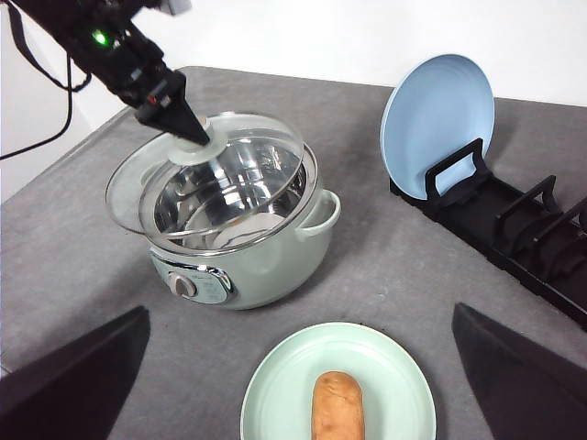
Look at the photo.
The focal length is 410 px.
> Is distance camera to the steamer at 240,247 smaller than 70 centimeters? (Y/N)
Y
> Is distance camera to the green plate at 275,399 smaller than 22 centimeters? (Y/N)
N
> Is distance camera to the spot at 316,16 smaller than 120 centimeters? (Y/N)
Y
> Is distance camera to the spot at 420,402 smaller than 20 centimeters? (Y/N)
N
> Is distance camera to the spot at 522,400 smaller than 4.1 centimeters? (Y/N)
N
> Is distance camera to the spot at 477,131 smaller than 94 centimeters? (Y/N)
Y
